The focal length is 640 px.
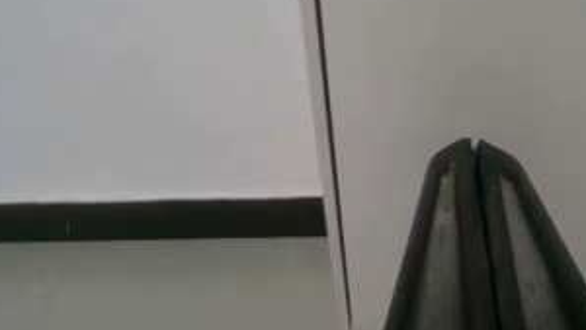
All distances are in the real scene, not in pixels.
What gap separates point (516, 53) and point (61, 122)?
690 millimetres

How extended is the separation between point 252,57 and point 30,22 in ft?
0.89

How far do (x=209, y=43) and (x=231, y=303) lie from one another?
0.38 m

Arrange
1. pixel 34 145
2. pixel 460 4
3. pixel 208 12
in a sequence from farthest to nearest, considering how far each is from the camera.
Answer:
pixel 34 145 → pixel 208 12 → pixel 460 4

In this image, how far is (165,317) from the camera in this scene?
979 mm

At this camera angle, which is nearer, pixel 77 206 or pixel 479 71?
pixel 479 71

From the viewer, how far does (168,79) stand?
89.5 centimetres

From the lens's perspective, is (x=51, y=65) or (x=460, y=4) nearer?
(x=460, y=4)

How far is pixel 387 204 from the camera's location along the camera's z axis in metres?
0.57

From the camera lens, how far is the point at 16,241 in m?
1.10

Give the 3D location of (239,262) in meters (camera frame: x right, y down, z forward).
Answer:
(-0.079, 0.152, 1.028)

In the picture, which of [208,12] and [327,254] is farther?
[327,254]

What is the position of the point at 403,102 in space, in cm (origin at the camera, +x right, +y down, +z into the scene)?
(8.8, -5.0, 50.2)

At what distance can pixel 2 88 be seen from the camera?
94.0cm

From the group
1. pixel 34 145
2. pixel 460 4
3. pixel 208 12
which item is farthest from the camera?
pixel 34 145

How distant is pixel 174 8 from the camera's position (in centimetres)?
83.0

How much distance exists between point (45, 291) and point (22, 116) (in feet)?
0.89

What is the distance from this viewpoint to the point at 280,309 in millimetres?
956

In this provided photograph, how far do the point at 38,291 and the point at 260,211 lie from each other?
0.35 metres

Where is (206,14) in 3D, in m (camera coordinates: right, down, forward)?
(-0.101, -0.185, 0.830)

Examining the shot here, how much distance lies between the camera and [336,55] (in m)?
0.48

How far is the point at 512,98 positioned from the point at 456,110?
4.6cm

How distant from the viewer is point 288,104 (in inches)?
35.36
